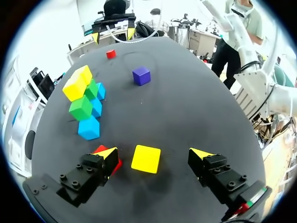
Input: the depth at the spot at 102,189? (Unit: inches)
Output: approx. 4.0 in
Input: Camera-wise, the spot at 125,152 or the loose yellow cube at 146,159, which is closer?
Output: the loose yellow cube at 146,159
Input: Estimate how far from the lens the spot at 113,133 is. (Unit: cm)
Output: approx. 16.0 cm
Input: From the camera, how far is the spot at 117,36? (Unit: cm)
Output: approx. 170.1 cm
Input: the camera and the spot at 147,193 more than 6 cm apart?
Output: yes
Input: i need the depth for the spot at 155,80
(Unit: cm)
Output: approx. 23.5 cm
